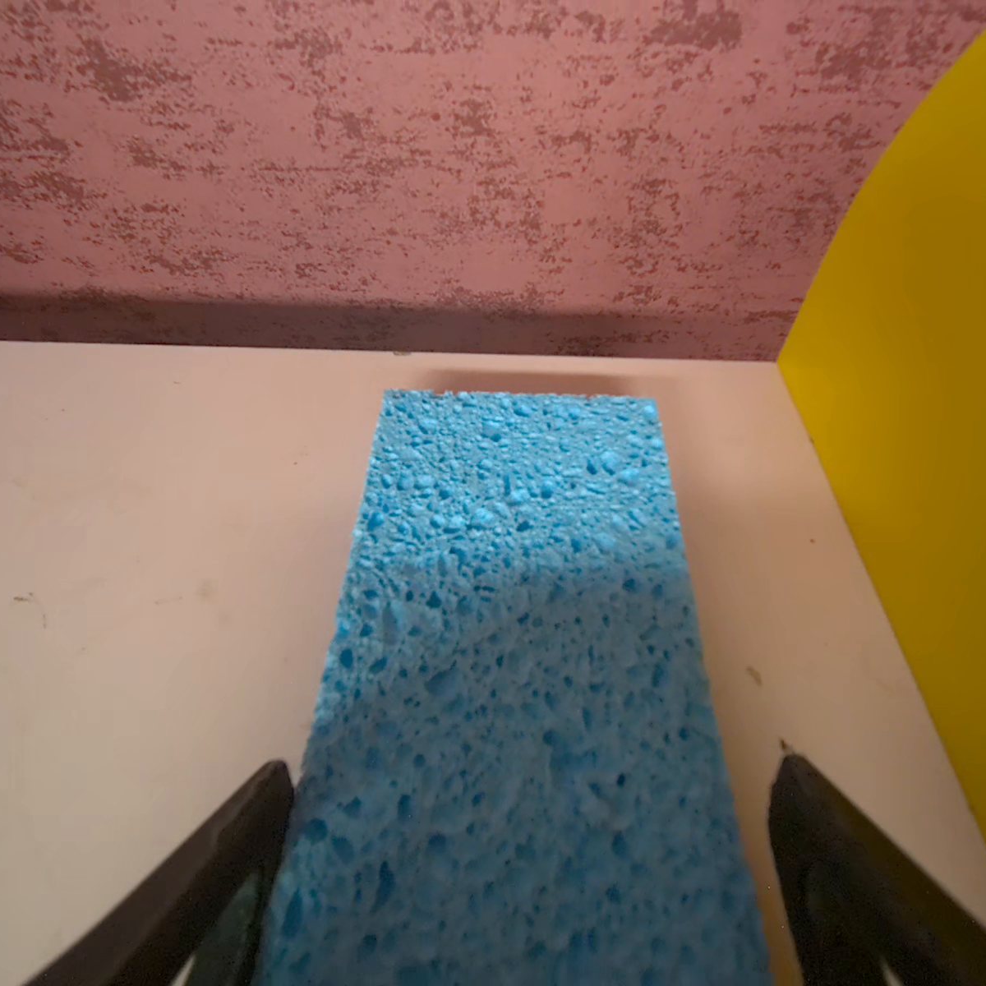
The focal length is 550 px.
Lateral offset, tool tip to the shelved blue sponge at (514, 844)? Use mm.
Just about 2 millimetres to the left.

